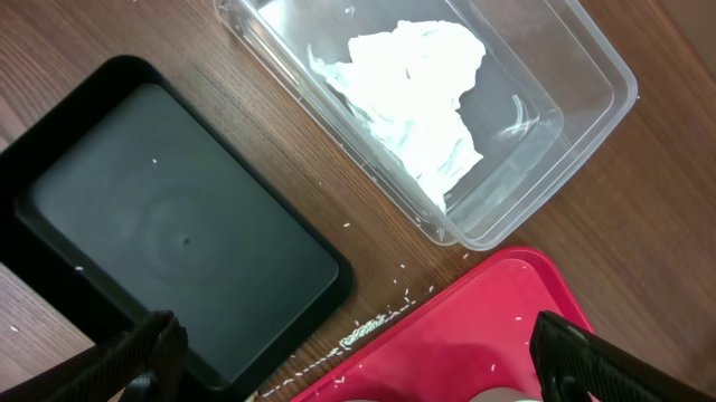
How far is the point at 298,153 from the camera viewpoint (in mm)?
342

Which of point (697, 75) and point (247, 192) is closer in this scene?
point (247, 192)

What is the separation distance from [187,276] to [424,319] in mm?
228

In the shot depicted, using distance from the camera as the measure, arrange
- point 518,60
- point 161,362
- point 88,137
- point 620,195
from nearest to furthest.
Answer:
point 161,362
point 88,137
point 518,60
point 620,195

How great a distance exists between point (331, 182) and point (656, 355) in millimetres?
409

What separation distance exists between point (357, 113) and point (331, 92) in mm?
31

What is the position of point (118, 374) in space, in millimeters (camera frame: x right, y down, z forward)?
(-47, 34, 71)

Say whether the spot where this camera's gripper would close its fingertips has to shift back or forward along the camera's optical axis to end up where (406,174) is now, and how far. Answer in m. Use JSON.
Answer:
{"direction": "forward", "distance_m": 0.205}

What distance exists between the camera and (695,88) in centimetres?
40.1

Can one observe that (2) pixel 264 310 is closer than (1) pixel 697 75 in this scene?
Yes

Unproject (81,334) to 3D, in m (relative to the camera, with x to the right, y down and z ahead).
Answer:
(-0.247, 0.118, 0.320)

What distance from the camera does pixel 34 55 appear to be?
12.12 inches

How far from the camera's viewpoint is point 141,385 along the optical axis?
0.268ft

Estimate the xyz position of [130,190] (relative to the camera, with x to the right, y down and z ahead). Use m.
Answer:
(-0.203, -0.010, 0.320)

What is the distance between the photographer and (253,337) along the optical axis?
33.7 cm

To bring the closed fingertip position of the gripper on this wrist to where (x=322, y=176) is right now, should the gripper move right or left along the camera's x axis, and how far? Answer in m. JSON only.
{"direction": "left", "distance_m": 0.033}

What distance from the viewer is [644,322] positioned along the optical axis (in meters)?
0.399

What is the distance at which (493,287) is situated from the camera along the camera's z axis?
36.9 centimetres

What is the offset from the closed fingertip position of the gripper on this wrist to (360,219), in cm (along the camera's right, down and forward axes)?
(0.3, -1.7, 25.6)

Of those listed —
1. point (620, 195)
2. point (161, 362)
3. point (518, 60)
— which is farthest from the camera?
point (620, 195)

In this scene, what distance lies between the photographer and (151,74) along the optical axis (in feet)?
1.046

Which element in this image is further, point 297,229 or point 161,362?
point 297,229

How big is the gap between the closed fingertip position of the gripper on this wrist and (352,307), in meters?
0.265

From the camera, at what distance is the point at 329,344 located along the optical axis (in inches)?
13.74

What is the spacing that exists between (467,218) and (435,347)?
0.437 feet

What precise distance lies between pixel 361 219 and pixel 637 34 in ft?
1.189

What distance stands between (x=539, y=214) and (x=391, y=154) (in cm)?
17.5
